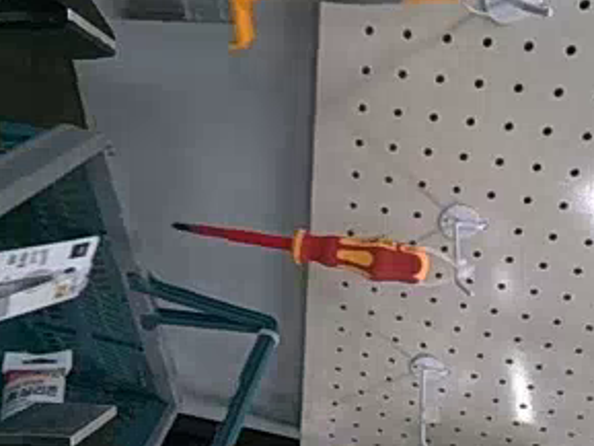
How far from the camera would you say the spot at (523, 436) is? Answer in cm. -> Approximately 46.7 centimetres.
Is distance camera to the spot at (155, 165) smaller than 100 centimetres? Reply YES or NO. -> YES.
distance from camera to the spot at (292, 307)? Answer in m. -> Approximately 0.520 metres.
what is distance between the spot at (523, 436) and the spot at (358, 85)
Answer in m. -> Approximately 0.418 metres.
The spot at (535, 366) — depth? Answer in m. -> Approximately 0.422 metres.
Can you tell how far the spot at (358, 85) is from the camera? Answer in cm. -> Approximately 35.7 centimetres.
